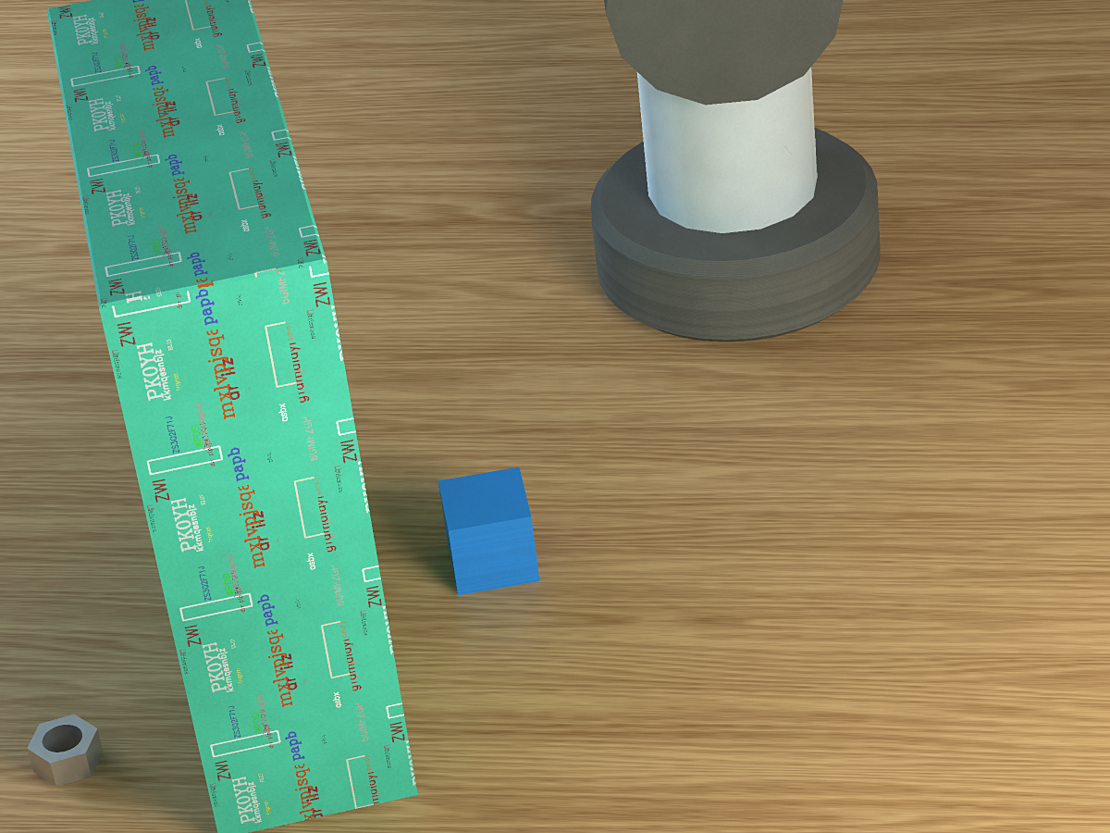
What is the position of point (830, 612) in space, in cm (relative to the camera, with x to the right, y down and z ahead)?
(8.7, 6.2, 96.7)

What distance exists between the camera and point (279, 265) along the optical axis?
31.56 inches

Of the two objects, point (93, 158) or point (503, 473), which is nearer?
point (93, 158)

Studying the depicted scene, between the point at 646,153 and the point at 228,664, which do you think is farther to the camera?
the point at 646,153

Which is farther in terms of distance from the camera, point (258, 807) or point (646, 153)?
point (646, 153)

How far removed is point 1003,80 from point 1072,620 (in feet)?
1.08

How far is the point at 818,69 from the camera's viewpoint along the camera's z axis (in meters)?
1.24

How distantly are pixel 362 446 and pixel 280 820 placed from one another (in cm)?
18.8

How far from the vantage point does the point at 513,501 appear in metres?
0.98

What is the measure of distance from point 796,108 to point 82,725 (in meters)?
0.33

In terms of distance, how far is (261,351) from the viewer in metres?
0.81

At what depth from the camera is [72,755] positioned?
93.2 centimetres

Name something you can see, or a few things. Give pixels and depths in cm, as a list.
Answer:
- box [234, 406]: 82.2 cm
- cube [488, 530]: 97.8 cm

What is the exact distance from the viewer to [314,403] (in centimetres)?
82.7

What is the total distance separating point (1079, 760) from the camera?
0.90m

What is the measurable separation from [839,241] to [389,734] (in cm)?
28.0

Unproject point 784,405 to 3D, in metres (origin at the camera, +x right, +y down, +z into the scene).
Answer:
(0.080, -0.004, 1.056)

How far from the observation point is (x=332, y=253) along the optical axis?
1.16m
